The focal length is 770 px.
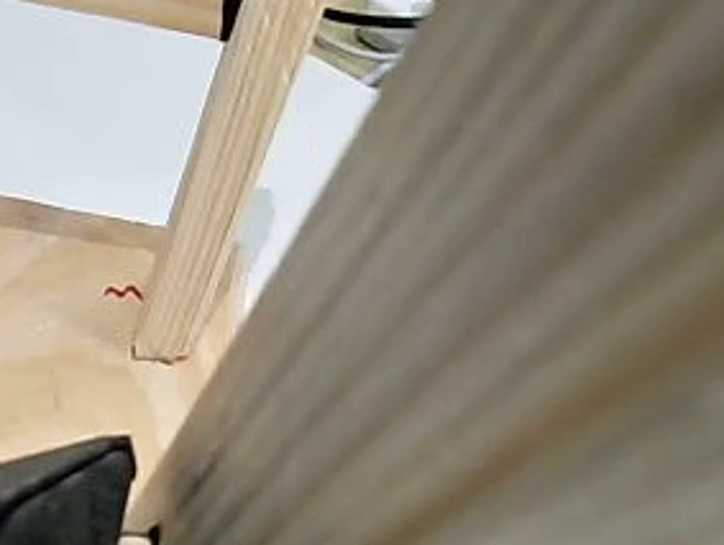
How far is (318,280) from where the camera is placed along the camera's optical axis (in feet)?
0.266

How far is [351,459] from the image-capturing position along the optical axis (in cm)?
6.6

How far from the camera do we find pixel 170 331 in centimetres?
23.8

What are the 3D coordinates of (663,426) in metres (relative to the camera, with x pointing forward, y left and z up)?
(0.043, -0.017, -0.009)

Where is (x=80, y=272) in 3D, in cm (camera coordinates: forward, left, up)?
(26.5, 9.6, 0.0)

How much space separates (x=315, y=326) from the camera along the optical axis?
79 mm

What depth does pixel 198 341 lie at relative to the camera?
0.815 feet

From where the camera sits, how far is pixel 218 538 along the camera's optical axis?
0.292ft

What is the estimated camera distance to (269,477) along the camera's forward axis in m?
0.080

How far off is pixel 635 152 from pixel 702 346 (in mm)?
13

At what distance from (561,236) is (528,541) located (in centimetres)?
2.0

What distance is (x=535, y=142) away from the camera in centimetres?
5.6

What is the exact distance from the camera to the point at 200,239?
22.3 centimetres

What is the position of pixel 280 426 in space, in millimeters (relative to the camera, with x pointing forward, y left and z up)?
(81, 9, -16)
